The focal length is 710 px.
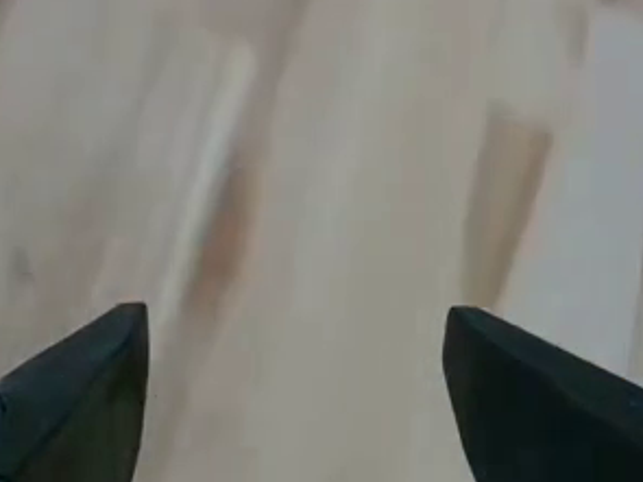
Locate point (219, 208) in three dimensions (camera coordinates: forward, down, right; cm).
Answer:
(25.2, -1.2, -3.7)

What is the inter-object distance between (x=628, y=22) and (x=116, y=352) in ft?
1.058

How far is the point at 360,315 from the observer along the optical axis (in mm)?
266

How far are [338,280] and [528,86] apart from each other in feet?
0.406

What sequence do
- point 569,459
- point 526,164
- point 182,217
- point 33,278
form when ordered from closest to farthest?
1. point 569,459
2. point 33,278
3. point 182,217
4. point 526,164

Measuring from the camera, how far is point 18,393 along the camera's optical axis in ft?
0.235

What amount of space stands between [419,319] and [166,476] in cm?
11.0

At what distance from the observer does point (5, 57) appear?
9.08 inches

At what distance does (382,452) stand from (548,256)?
108 millimetres

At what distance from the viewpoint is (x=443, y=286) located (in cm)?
28.1

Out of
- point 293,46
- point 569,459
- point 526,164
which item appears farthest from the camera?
point 526,164

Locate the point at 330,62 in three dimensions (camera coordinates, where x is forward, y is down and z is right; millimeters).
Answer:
(277, -70, 3)

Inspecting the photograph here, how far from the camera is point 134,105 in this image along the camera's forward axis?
0.245 m

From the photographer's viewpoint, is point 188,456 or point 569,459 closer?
point 569,459

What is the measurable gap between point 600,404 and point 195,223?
188mm

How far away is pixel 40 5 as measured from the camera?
237mm

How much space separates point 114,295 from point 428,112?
144 mm

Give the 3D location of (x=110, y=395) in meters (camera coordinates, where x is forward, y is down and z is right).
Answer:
(0.081, 0.018, -0.025)

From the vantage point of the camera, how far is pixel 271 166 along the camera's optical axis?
0.262m

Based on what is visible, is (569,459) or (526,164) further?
(526,164)

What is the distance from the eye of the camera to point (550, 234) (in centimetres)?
30.4

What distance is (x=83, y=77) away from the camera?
9.44 inches

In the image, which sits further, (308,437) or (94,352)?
(308,437)
